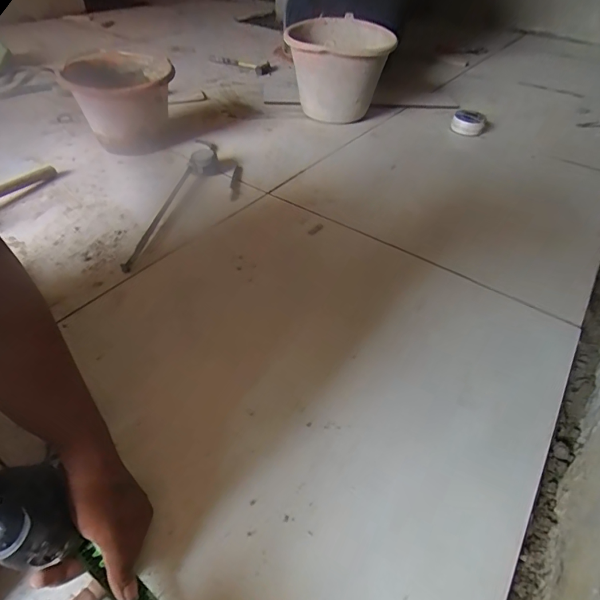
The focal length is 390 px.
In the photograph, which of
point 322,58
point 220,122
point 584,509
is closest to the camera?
point 584,509

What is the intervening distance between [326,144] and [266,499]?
1012 millimetres

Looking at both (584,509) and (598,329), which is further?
(598,329)

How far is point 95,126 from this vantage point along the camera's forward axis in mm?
928

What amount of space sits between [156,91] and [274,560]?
3.082ft

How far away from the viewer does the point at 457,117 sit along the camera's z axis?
118.7cm

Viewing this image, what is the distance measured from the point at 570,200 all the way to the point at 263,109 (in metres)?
0.95

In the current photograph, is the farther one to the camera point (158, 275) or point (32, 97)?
point (32, 97)

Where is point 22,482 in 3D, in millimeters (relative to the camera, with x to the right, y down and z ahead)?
(-224, 147, 316)

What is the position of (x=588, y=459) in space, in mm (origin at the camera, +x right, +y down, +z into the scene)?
(327, 181, 445)

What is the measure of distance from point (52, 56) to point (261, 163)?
148.6cm

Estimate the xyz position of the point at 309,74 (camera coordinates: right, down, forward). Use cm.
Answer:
(2.6, -62.9, 109.8)

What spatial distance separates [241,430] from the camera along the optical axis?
1.489 feet

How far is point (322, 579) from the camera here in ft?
1.17

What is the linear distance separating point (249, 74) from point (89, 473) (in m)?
1.67

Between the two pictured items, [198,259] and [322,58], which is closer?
[198,259]

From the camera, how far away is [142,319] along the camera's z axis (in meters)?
0.59

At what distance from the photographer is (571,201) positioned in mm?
1069

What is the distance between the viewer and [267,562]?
14.28 inches

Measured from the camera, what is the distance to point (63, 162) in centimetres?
91.9

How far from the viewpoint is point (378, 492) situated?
16.17 inches

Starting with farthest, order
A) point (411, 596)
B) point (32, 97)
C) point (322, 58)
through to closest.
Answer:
point (32, 97) → point (322, 58) → point (411, 596)

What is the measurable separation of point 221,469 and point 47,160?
884mm
